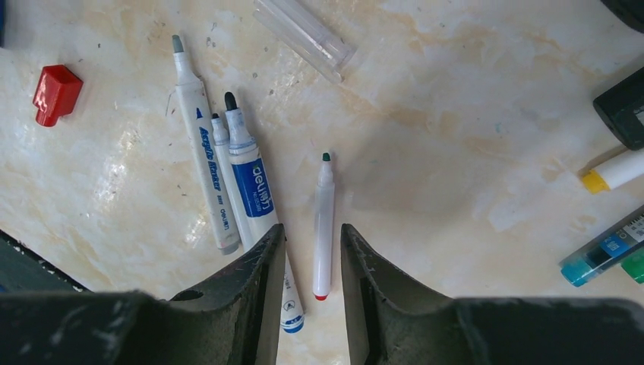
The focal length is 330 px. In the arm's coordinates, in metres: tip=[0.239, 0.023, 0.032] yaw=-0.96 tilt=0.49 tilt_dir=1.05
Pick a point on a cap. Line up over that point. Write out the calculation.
Cap: at (593, 182)
Spot straight below the gripper: (321, 212)
Error right in the picture ≈ 0.109 m
Error up in the picture ≈ 0.031 m
Picture right, in the arm's axes = (cos(yaw), sin(yaw)) = (cos(-0.96), sin(-0.96)) = (0.574, -0.819)
Picture up, in the arm's axes = (-sin(yaw), cos(yaw)) = (0.819, 0.574)
Move = error right × picture right + error up × picture up = 0.109 × (0.574, -0.819) + 0.031 × (0.819, 0.574) = (0.088, -0.071) m
Target = tip + move = (0.239, 0.023) + (0.088, -0.071) = (0.327, -0.048) m
Distance to move = √(0.088² + (-0.071)²) = 0.113 m
Lined up already (within 0.02 m)? 0.113 ≥ 0.02, so no
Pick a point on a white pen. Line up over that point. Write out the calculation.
White pen: at (325, 190)
Spot straight below the gripper: (321, 212)
Error right in the picture ≈ 0.002 m
Error up in the picture ≈ 0.013 m
Picture right, in the arm's axes = (cos(yaw), sin(yaw)) = (cos(-0.96), sin(-0.96)) = (0.574, -0.819)
Picture up, in the arm's axes = (-sin(yaw), cos(yaw)) = (0.819, 0.574)
Move = error right × picture right + error up × picture up = 0.002 × (0.574, -0.819) + 0.013 × (0.819, 0.574) = (0.012, 0.006) m
Target = tip + move = (0.239, 0.023) + (0.012, 0.006) = (0.251, 0.029) m
Distance to move = √(0.012² + 0.006²) = 0.013 m
Lined up already (within 0.02 m)? 0.013 < 0.02, so yes
